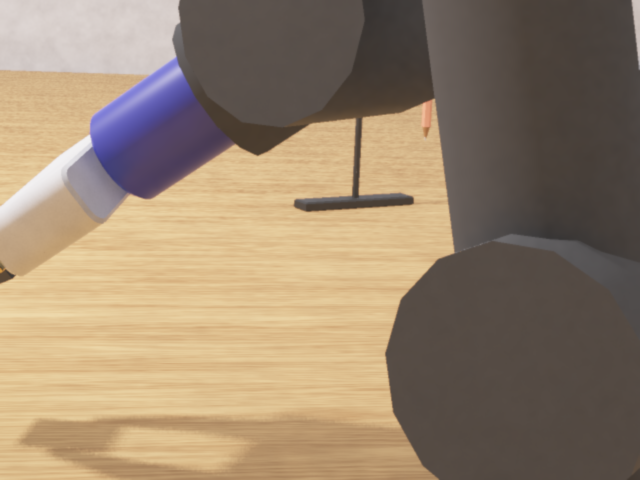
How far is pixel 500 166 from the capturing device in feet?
1.413

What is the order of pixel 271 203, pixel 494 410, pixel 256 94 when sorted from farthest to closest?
1. pixel 271 203
2. pixel 256 94
3. pixel 494 410

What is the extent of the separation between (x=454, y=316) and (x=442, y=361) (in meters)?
0.019

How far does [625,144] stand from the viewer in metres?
0.431

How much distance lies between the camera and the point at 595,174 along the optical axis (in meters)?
0.425

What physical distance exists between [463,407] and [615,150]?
0.110m

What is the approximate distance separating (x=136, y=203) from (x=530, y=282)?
105.5 centimetres

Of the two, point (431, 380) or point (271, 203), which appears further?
point (271, 203)

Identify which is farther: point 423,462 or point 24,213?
point 24,213

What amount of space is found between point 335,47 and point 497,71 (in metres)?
0.111

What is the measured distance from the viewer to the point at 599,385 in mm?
405

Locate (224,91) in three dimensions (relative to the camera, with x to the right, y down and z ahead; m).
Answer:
(-0.045, -0.071, 0.555)

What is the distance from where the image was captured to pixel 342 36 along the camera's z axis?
0.515m

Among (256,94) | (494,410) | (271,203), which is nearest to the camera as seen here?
(494,410)

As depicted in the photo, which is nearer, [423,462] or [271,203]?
[423,462]

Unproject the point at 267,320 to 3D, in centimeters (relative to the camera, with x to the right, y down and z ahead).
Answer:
(-4.2, 6.5, 93.7)

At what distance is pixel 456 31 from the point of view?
0.435 m

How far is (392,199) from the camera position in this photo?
1.475 metres

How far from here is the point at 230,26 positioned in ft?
1.796

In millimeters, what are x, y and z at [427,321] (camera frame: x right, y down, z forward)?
(40, 31, 438)

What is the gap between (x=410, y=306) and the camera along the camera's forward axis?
441mm

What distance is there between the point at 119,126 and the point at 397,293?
1.601ft

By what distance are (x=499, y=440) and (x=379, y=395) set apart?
34.5cm
